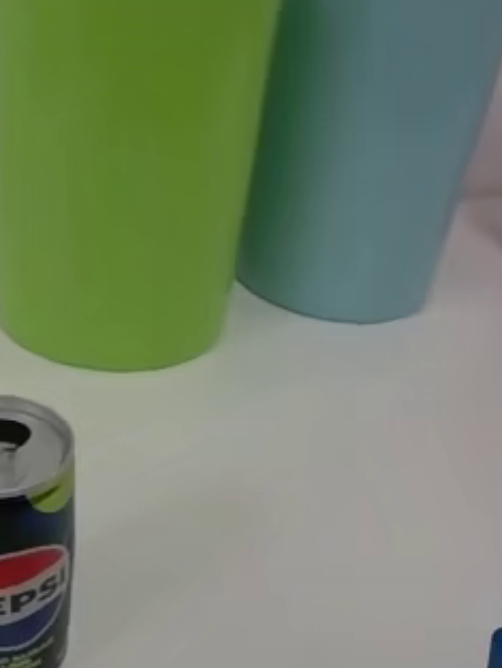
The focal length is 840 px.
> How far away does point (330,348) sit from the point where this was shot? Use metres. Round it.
Estimated at 0.55 metres.
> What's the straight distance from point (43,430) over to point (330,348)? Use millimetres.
About 301 millimetres apart.
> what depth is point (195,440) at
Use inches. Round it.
I'd estimate 17 inches.
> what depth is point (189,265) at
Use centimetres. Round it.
47 centimetres or so.
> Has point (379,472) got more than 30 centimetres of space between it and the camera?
yes
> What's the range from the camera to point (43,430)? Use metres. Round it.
Its depth is about 0.28 metres.
